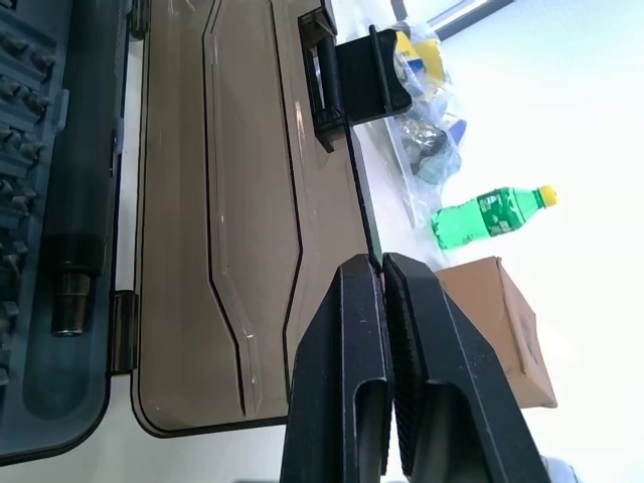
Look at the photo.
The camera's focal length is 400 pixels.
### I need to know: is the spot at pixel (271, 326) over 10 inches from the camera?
Nope.

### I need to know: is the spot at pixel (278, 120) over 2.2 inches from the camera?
Yep.

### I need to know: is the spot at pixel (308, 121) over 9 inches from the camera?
Nope.

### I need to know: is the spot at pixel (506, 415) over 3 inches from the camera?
Nope.

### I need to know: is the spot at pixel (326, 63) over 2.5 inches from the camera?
Yep.

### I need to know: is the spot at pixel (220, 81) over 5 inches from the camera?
Yep.

